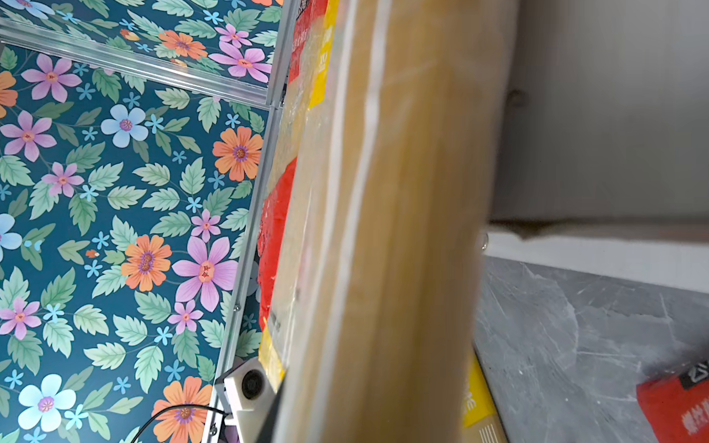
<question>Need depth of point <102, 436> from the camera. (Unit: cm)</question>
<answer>65.7 centimetres</answer>
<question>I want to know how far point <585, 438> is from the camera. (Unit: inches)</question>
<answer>16.4 inches</answer>
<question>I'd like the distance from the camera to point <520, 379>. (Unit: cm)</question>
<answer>50.5 centimetres</answer>
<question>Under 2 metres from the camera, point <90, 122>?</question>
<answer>Yes</answer>
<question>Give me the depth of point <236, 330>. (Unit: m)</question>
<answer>0.716 metres</answer>
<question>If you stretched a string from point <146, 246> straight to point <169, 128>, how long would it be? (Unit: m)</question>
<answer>0.243 metres</answer>
